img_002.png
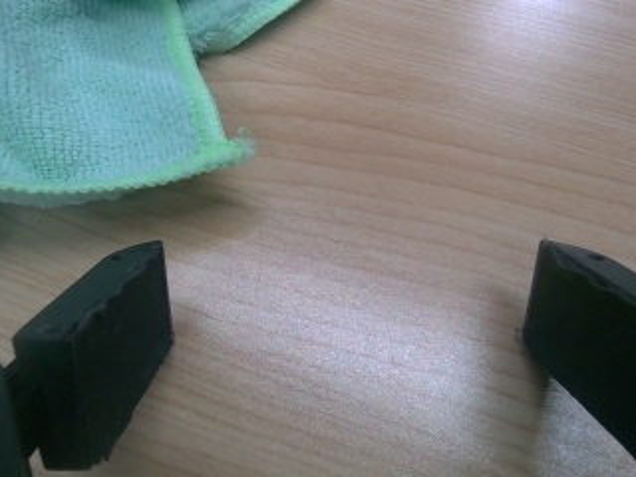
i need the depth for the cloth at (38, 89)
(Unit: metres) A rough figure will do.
0.12

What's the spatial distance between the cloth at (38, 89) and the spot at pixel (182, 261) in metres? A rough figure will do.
0.06

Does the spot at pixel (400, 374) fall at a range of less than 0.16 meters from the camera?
yes

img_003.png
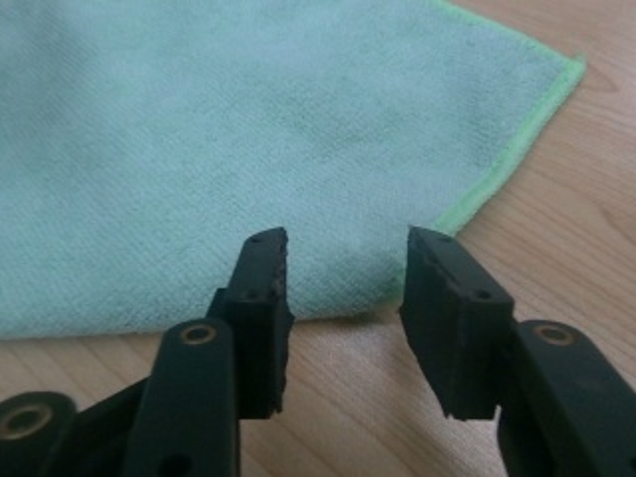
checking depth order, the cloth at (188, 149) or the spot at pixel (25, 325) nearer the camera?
spot at pixel (25, 325)

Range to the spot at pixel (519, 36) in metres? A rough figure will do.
0.17

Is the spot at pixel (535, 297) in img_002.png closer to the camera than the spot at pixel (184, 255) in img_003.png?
yes

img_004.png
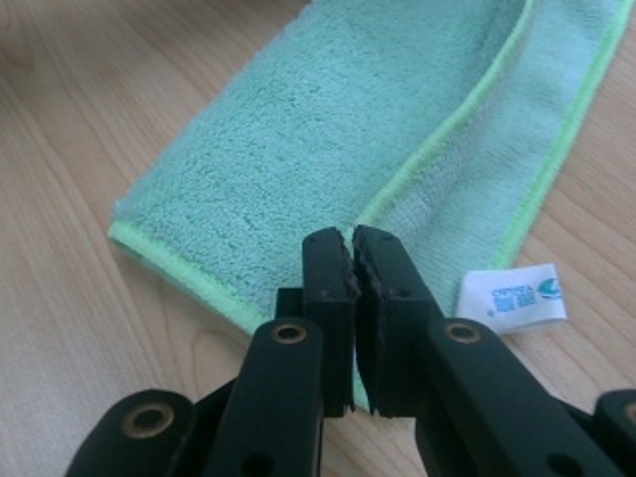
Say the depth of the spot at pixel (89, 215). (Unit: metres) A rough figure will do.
0.17

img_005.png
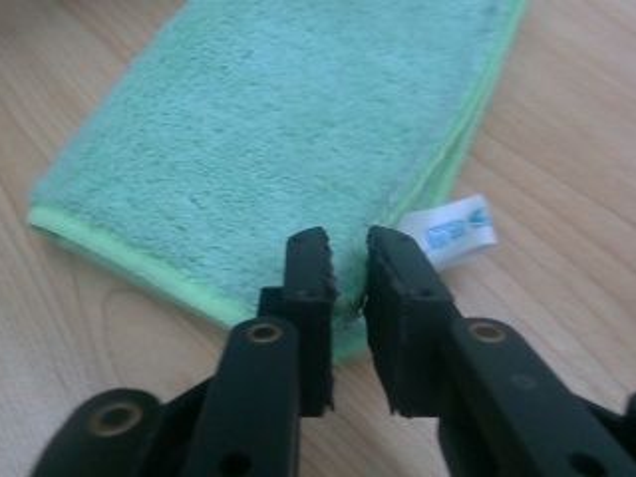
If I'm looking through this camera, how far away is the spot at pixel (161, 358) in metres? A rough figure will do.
0.13

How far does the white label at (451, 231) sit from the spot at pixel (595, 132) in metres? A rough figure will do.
0.09

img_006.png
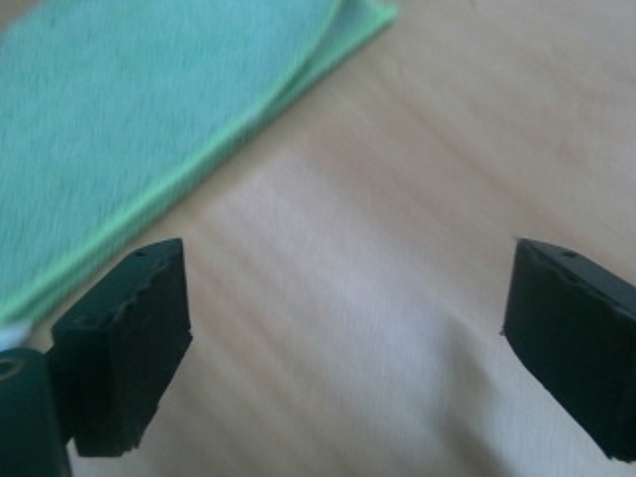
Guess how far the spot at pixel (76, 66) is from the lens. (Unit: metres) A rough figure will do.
0.17

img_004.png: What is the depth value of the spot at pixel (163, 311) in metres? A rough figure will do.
0.15

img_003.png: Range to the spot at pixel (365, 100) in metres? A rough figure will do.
0.16

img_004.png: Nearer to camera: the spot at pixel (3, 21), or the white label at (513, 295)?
white label at (513, 295)

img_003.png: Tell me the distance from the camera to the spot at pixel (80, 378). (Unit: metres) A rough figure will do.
0.13

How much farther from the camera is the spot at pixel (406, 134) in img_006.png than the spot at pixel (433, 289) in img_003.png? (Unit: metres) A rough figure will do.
0.08

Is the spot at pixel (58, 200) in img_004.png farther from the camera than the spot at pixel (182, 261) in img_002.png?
yes

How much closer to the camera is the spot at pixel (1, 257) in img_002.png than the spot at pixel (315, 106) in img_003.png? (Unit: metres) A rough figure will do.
0.05

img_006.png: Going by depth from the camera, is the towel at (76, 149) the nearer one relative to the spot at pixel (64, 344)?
no

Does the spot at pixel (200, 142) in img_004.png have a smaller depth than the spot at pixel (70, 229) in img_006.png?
no

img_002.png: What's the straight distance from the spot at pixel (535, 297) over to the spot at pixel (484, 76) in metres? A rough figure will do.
0.09

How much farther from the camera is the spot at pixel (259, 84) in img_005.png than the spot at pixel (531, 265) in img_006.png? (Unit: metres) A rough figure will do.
0.07

